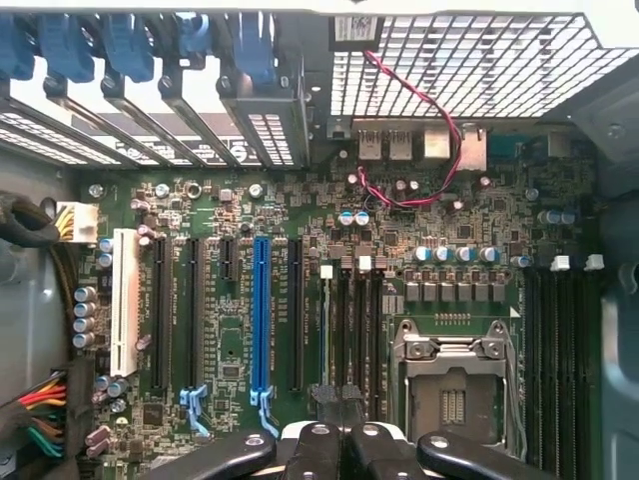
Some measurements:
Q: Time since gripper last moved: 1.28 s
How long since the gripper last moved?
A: 1.28 s
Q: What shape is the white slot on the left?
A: Long, thin rectangle
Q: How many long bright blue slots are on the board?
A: There is one long bright blue slot.
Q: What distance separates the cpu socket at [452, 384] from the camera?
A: 23.6 cm
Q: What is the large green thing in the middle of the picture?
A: It is a computer motherboard.
